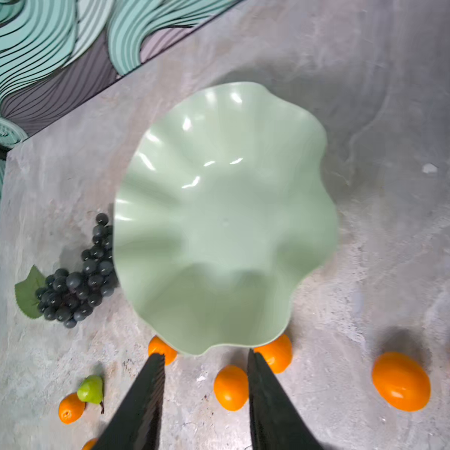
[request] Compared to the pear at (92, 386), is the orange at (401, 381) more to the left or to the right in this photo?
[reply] Right.
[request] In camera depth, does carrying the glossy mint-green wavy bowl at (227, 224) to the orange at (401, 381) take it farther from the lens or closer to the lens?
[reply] Closer.
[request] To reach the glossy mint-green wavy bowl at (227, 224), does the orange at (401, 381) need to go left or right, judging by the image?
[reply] Left.
